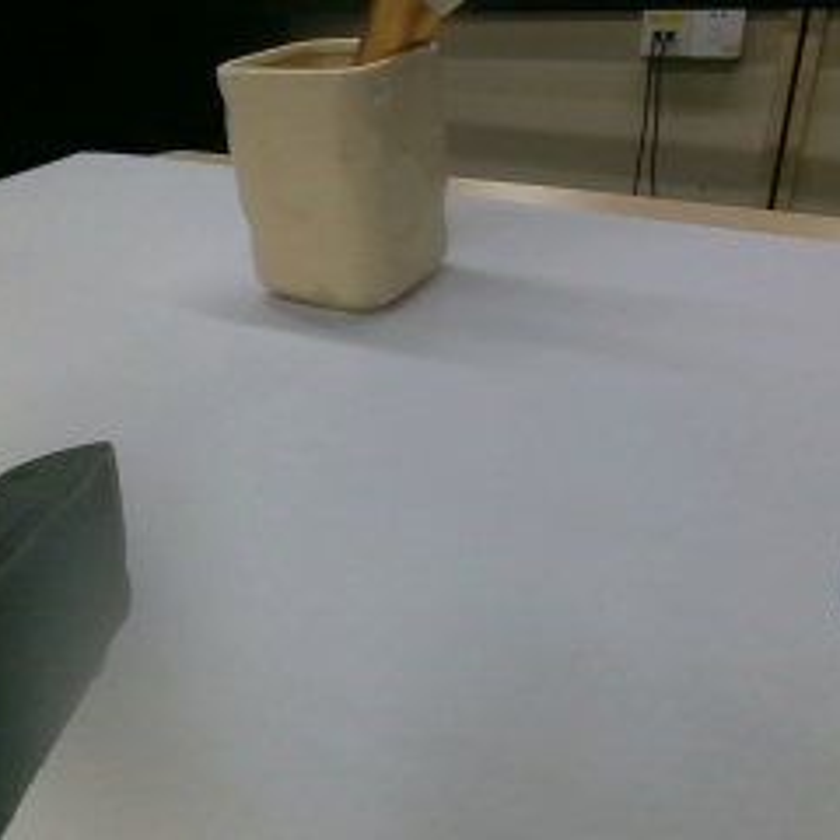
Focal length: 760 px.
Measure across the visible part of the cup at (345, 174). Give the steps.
Real size ≈ 9.4 cm
Edge pixels: (239, 182), (442, 168)
Size in the image = √((442 − 239)² + (182 − 168)²) = 203 px
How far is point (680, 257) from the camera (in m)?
0.39
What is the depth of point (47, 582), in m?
0.07
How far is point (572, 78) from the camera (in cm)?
146.7
